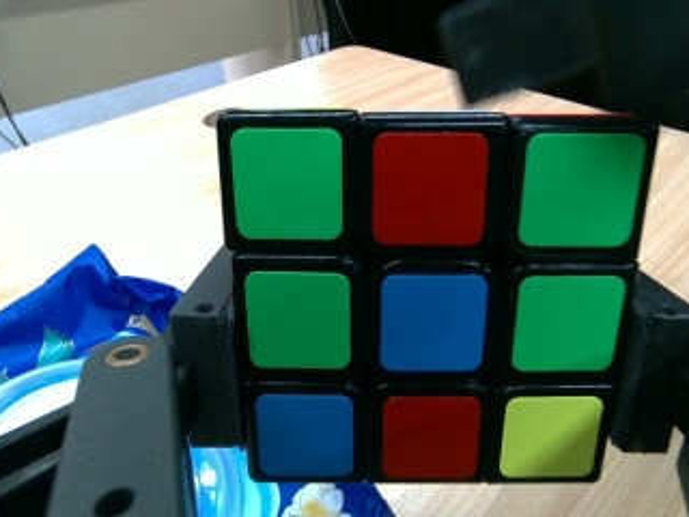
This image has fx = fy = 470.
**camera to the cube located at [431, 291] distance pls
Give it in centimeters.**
7.0 centimeters.

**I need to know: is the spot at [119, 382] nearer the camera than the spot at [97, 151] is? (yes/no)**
Yes.

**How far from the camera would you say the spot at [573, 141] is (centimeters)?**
6.3 centimeters.

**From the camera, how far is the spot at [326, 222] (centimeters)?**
7.0 centimeters.

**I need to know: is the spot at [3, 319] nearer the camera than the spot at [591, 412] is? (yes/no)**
No.

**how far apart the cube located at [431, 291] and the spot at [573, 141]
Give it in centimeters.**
2.9 centimeters.

